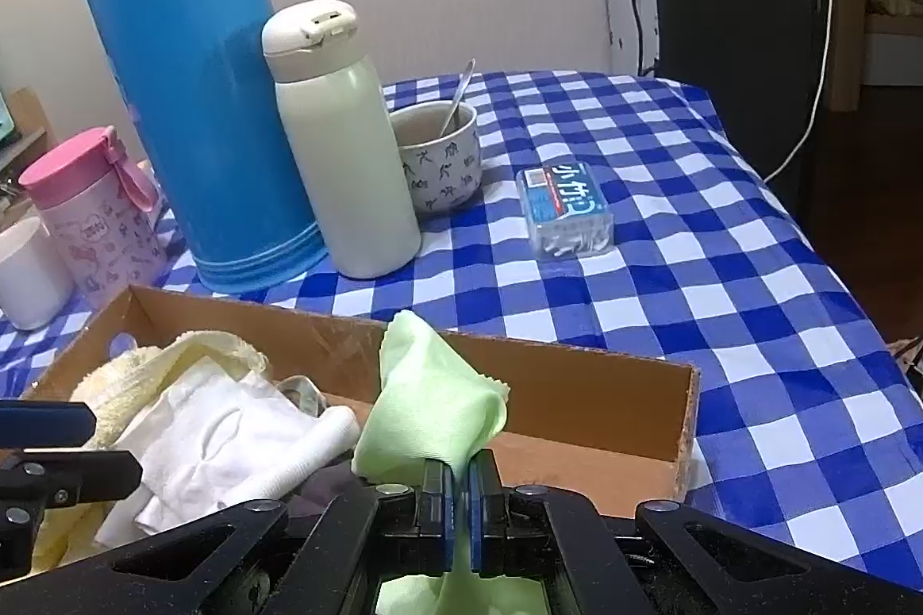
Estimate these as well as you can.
**Question:** Which is closer to the camera if you compare the cotton swab box located at (x=567, y=209) and the cream towel? Return JSON.
**Answer:** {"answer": "cream towel"}

**Question:** Between the cardboard box located at (x=586, y=399) and the cream flask, what's closest to the camera? Return JSON.
**Answer:** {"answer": "cardboard box"}

**Question:** Tell which is farther away: the white garment or the light green cloth. Return JSON.
**Answer:** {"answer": "white garment"}

**Question:** check: width of the cotton swab box located at (x=567, y=209) < 0.1 metres? Return JSON.
**Answer:** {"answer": true}

**Question:** Along the viewing direction, how far away is the tall blue thermos, in metres? Return JSON.
**Answer:** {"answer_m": 0.337}

